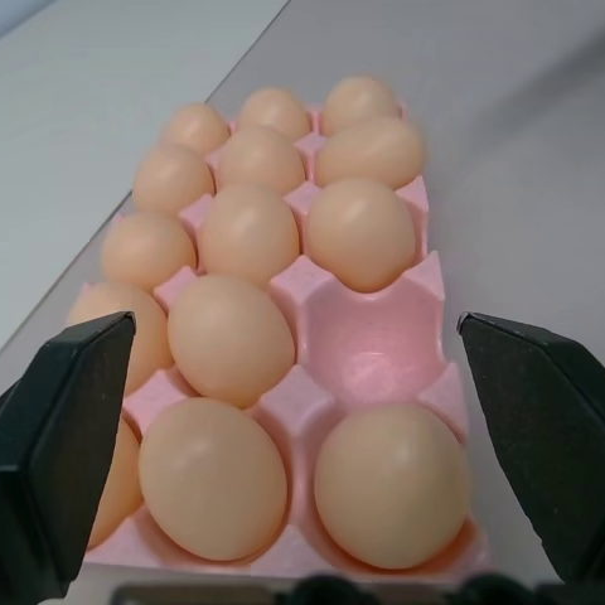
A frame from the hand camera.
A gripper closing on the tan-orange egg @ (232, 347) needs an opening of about 4 cm.
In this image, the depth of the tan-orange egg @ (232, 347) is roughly 15 cm.
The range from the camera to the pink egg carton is 17 cm.
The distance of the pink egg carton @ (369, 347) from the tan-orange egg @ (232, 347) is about 5 cm.
